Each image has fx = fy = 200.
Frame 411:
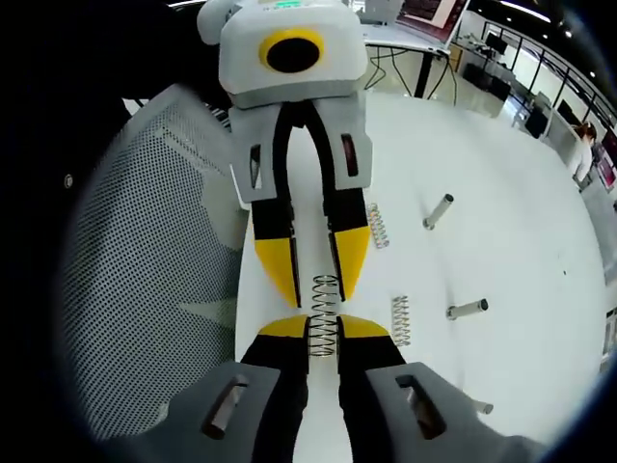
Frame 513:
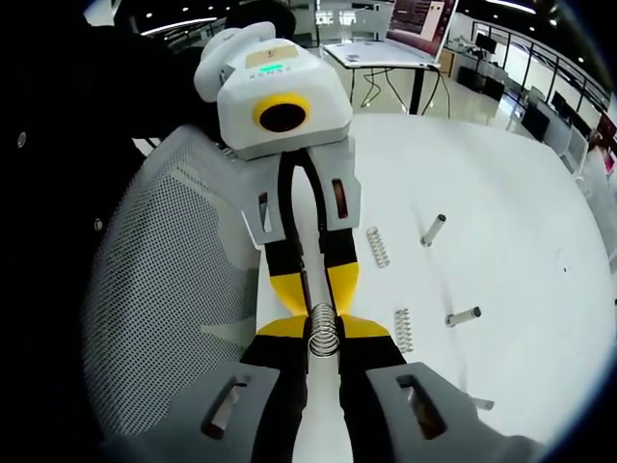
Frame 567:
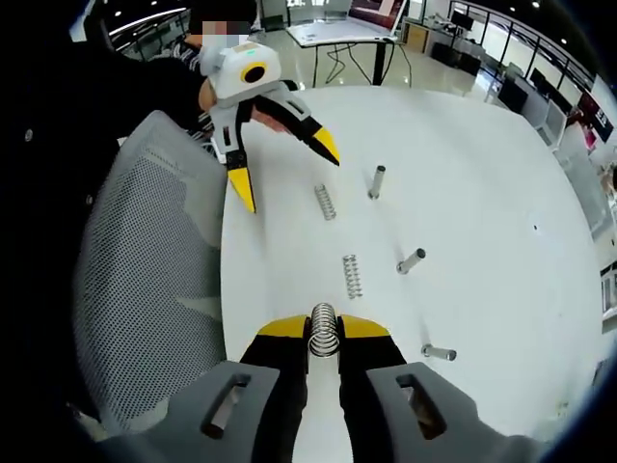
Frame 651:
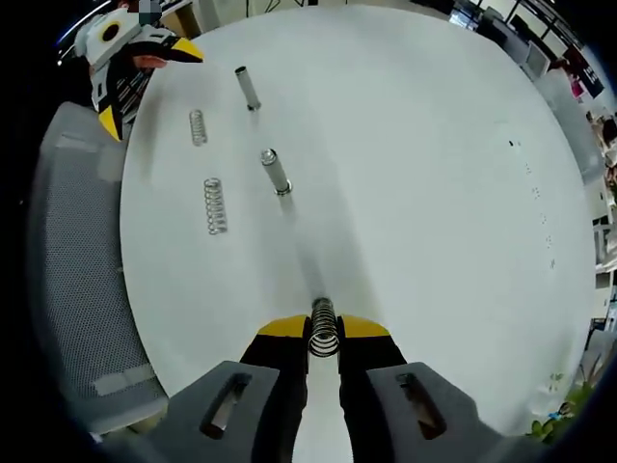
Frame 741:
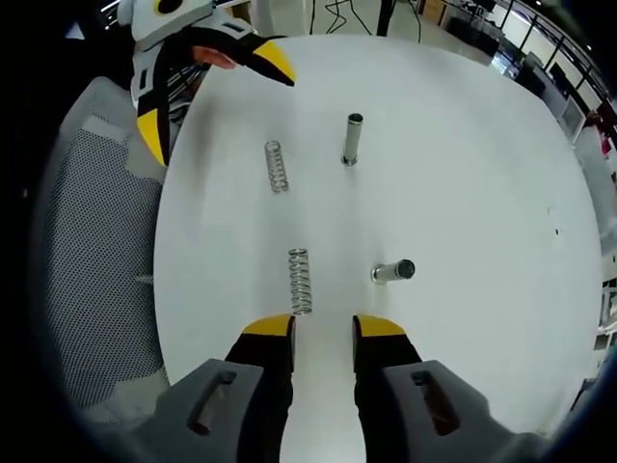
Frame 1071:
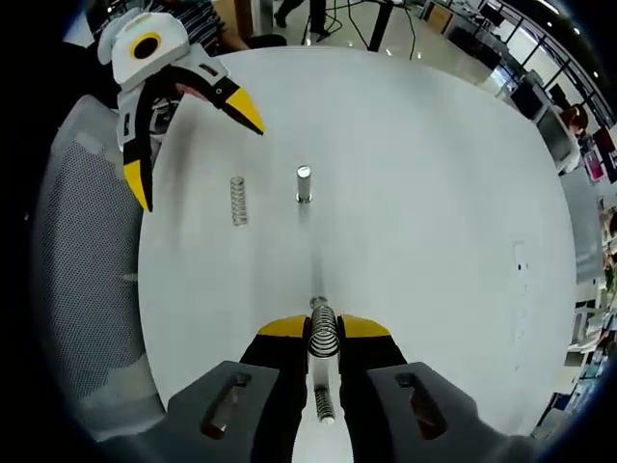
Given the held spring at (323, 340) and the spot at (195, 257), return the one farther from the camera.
the spot at (195, 257)
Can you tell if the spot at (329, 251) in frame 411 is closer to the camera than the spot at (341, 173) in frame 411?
no
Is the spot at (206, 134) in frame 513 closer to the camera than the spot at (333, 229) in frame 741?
no
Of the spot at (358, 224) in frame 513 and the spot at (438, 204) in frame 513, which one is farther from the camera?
the spot at (438, 204) in frame 513
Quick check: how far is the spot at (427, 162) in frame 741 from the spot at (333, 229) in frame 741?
128 mm
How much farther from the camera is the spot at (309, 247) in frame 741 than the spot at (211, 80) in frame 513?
92 mm
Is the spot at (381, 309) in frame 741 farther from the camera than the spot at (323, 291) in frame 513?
no
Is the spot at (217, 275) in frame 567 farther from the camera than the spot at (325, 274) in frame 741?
yes
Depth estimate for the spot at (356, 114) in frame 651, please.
191 mm
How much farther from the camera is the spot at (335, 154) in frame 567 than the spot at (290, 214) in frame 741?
53 mm
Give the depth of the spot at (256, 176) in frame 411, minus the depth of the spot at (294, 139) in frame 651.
-69 mm
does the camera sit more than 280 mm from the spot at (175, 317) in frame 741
no
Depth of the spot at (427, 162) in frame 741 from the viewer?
187 mm
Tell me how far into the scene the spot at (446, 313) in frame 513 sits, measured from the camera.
194 mm
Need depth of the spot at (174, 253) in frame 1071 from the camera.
194 mm
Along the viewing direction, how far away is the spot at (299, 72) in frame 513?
65 mm
